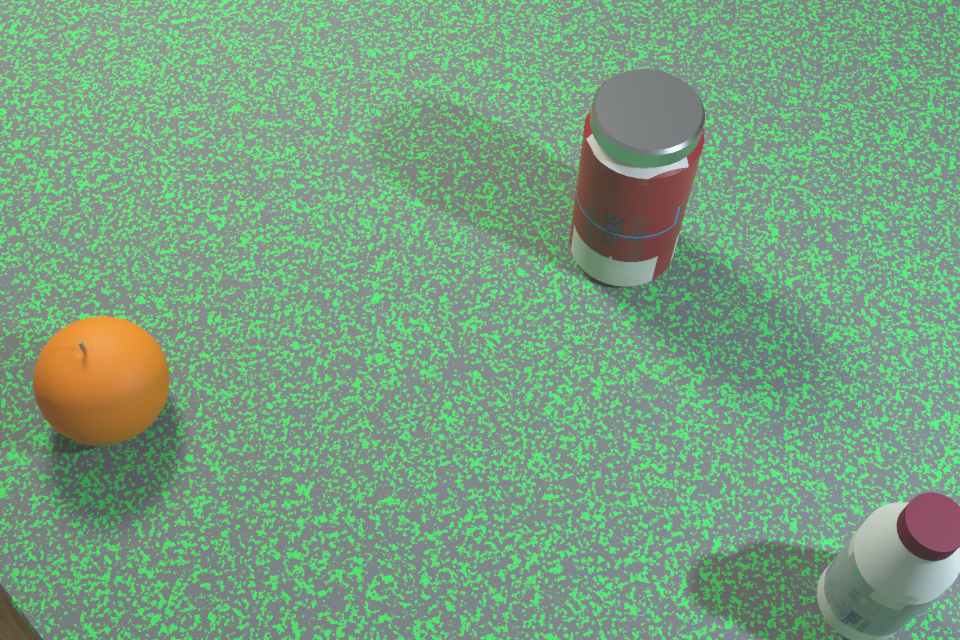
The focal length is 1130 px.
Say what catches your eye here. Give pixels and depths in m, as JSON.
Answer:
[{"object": "bottle", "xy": [892, 567], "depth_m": 0.556}]

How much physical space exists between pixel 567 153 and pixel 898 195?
23.4 cm

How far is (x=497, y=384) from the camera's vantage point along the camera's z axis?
28.12 inches

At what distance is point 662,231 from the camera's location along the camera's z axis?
699mm

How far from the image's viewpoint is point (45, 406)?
0.65 m

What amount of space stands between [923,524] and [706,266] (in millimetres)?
266

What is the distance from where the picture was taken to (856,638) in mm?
628

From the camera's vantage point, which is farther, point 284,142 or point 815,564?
point 284,142

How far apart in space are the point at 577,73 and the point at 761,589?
40.6 centimetres

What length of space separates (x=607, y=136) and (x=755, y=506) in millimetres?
236

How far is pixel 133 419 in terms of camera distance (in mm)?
653

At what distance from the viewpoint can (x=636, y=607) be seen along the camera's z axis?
64.1 cm

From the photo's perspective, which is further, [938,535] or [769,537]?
[769,537]

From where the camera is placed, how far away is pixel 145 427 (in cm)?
67.0

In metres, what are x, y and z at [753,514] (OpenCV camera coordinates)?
(0.162, 0.115, 0.671)

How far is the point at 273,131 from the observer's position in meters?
0.82

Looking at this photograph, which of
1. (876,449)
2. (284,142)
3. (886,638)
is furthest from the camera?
(284,142)

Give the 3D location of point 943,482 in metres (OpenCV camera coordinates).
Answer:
(0.280, 0.098, 0.682)
